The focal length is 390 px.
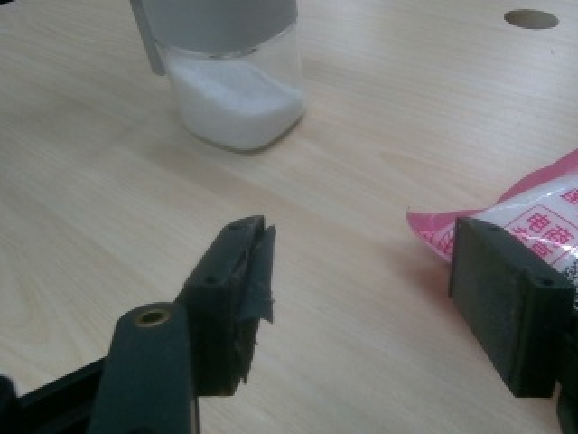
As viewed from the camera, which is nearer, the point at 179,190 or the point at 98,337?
the point at 98,337

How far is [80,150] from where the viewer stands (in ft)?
0.927

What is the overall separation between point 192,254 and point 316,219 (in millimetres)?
68

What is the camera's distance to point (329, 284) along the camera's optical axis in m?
0.186

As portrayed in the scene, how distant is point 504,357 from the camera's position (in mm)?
73

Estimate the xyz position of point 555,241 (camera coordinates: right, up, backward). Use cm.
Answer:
(9.9, -0.9, -13.7)

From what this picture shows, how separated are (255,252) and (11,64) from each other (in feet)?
1.371

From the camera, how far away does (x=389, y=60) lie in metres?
0.328

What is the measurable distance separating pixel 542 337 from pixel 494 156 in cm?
19.5

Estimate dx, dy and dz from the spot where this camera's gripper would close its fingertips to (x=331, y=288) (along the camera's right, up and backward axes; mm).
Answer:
(2, -27, -73)

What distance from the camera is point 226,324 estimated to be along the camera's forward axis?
7.1cm

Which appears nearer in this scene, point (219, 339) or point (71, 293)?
point (219, 339)

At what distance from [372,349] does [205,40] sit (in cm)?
17.2

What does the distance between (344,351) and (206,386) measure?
10.0 centimetres

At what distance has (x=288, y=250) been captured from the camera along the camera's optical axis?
7.97 inches

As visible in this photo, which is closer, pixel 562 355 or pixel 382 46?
pixel 562 355

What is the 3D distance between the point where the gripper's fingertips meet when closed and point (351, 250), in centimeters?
8.8

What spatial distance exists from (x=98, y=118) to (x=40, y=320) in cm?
17.3

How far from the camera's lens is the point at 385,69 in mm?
319

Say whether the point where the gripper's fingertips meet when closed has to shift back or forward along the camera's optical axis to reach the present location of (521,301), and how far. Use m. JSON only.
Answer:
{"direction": "back", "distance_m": 0.043}

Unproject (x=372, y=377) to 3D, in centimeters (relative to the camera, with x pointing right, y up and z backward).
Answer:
(3.4, -6.4, -15.4)

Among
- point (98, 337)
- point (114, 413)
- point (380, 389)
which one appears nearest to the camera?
point (114, 413)

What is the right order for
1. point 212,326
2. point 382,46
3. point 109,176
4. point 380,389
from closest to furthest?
point 212,326, point 380,389, point 109,176, point 382,46

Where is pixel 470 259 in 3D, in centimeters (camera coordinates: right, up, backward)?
(4.3, -1.0, -8.9)

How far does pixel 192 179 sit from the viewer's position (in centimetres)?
24.9

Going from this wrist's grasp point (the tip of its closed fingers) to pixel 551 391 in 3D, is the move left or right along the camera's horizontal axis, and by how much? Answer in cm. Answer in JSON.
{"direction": "right", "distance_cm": 3.0}

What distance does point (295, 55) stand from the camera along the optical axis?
0.816ft
